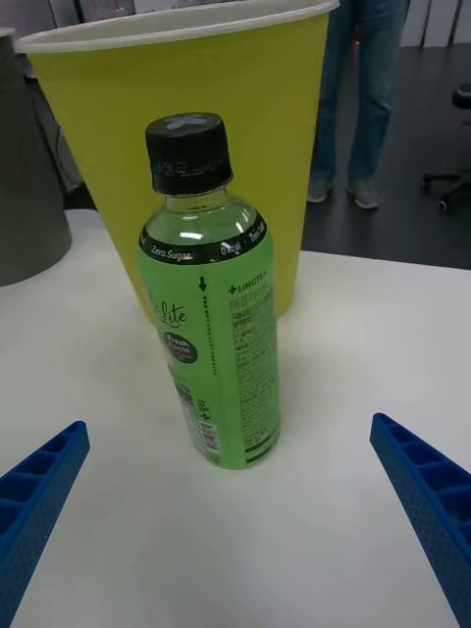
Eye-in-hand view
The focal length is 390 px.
* **the bottle real width:** 5.5 centimetres
* **which nearer the bottle or the green bin:** the bottle
